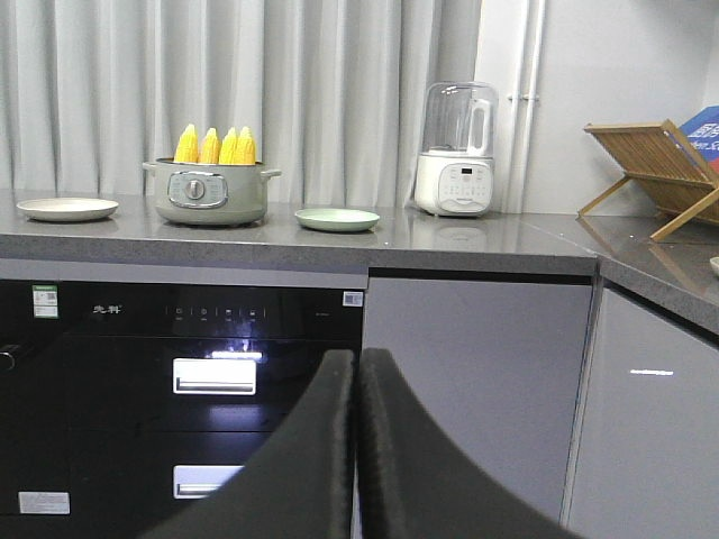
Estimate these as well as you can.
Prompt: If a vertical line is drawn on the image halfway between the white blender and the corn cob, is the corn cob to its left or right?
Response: left

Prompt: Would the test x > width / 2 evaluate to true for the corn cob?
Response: no

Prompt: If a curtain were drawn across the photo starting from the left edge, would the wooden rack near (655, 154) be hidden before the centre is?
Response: no

